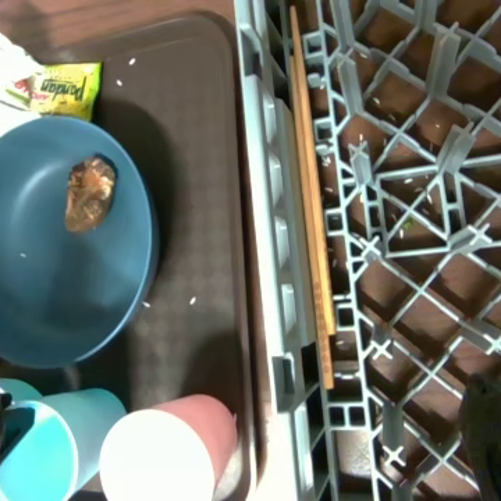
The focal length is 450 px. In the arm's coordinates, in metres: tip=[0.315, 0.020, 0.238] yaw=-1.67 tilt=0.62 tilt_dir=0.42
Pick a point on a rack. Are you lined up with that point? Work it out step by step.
Rack: at (458, 209)
Going straight down, the gripper lands at: (343, 331)
Offset right in the picture ≈ 0.074 m
Offset up in the picture ≈ 0.081 m
Picture right, in the arm's axes = (cos(yaw), sin(yaw)) = (cos(-1.67), sin(-1.67)) = (-0.099, -0.995)
Picture up, in the arm's axes = (-sin(yaw), cos(yaw)) = (0.995, -0.099)
Move = offset right × picture right + offset up × picture up = 0.074 × (-0.099, -0.995) + 0.081 × (0.995, -0.099) = (0.073, -0.082) m
New position = tip + move = (0.315, 0.020) + (0.073, -0.082) = (0.388, -0.062) m
Distance to move = √(0.073² + (-0.082)²) = 0.110 m
Lined up (within 0.02 m)? 0.110 ≥ 0.02, so no
